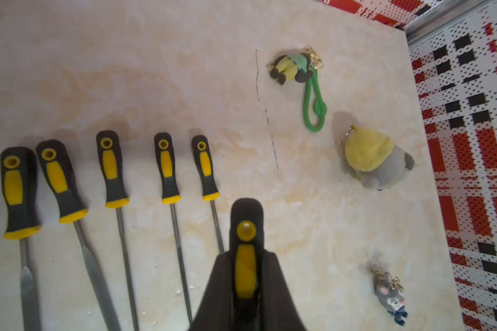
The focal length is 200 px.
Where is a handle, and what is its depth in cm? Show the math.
Pixel: (54, 162)
Endpoints: (47, 140), (75, 220)
Span in pixels = √((75 - 47)² + (220 - 140)²) = 85 px
Real span ≈ 6.1 cm
Depth = focal length × real span / span in pixels = 200 × 6.1 / 85 = 14.4 cm
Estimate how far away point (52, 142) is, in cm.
15.2
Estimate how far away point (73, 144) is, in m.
0.17
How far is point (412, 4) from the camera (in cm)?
38.3
